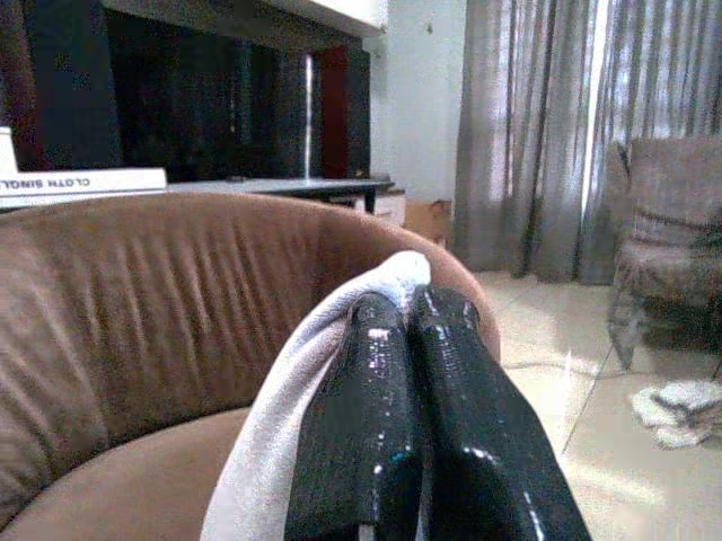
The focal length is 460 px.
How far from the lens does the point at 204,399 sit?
28.38 inches

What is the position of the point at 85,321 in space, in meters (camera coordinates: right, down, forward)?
(-0.385, 0.069, 0.636)

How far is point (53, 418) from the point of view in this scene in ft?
1.907

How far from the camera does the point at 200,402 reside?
2.356 feet

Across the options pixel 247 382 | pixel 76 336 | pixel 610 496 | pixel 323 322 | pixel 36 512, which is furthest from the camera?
pixel 610 496

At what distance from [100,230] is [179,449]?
1.134ft

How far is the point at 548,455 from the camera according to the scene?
0.204ft

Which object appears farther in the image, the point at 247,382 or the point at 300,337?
the point at 247,382

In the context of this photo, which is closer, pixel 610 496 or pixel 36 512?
pixel 36 512

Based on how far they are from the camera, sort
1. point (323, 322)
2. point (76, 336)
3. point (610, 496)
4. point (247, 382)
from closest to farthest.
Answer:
point (323, 322) → point (76, 336) → point (247, 382) → point (610, 496)

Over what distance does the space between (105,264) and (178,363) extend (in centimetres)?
18.2

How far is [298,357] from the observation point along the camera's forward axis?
10.5 cm

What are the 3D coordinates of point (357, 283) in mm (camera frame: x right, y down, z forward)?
(-1, 3, 99)

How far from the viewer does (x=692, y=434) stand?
1246 mm

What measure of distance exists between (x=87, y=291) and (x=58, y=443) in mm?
201

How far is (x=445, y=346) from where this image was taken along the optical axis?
7.4cm

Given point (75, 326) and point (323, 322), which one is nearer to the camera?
point (323, 322)

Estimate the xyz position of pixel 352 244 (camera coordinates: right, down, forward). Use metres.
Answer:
(-0.019, -0.047, 0.793)

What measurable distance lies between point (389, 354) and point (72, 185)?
4.096 ft

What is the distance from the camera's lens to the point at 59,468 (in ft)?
1.914

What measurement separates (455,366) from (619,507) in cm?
119.5

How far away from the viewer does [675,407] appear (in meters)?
1.314

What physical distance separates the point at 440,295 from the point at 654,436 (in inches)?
57.87
